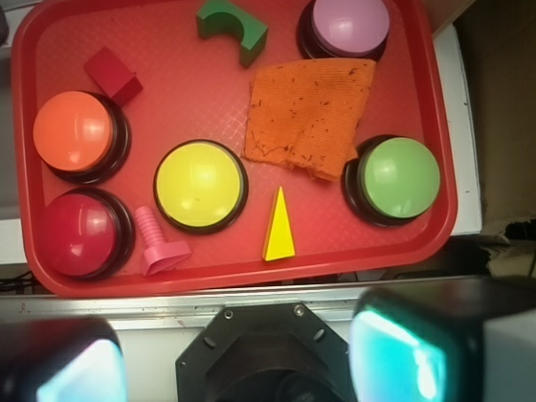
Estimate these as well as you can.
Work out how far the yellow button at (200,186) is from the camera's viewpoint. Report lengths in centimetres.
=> 26.6 centimetres.
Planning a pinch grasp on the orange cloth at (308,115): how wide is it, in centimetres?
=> 9.6 centimetres.
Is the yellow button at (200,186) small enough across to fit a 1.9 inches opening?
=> No.
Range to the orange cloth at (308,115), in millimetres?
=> 273 millimetres.
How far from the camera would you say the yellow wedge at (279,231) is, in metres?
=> 0.277 metres.
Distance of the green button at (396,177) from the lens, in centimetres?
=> 26.8 centimetres.
